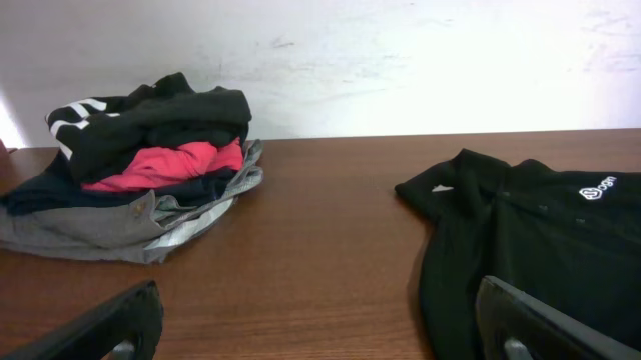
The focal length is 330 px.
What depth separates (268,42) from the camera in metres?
0.54

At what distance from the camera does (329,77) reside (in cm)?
57.0

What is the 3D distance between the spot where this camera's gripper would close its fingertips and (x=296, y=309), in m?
0.21

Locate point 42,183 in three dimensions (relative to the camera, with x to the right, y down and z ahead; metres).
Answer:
(-0.331, 0.003, 0.381)

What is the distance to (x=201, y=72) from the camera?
1.838ft

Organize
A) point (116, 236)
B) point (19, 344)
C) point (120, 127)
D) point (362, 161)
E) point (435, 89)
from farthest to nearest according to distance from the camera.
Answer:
point (435, 89), point (362, 161), point (120, 127), point (116, 236), point (19, 344)

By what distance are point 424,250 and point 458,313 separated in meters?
0.08

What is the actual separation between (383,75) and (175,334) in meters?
0.49

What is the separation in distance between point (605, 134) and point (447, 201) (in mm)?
433

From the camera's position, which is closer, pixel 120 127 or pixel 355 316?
pixel 355 316

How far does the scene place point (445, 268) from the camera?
325 millimetres

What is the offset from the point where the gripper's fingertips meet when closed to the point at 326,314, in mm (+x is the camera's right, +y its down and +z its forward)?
(5, 84, 191)

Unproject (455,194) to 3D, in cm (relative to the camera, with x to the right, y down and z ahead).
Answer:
(17.7, 1.8, 42.9)

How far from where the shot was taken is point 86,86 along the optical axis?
0.57 m

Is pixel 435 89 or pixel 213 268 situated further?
pixel 435 89

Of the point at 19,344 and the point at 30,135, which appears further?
the point at 30,135

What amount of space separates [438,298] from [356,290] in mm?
74

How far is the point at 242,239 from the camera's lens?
375mm

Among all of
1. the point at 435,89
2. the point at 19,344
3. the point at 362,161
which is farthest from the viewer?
the point at 435,89

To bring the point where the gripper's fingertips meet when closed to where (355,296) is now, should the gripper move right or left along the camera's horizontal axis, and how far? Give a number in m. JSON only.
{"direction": "right", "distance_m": 0.032}

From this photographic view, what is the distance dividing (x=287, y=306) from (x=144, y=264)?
0.17 meters

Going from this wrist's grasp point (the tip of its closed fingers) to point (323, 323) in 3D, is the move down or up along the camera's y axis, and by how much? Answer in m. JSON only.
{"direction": "down", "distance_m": 0.089}

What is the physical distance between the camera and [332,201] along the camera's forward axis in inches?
17.27

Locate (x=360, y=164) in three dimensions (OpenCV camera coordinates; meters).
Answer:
(0.062, -0.027, 0.528)

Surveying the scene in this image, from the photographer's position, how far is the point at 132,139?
36.4 cm

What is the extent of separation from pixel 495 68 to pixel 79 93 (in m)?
0.74

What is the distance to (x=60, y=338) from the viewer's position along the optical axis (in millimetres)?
62
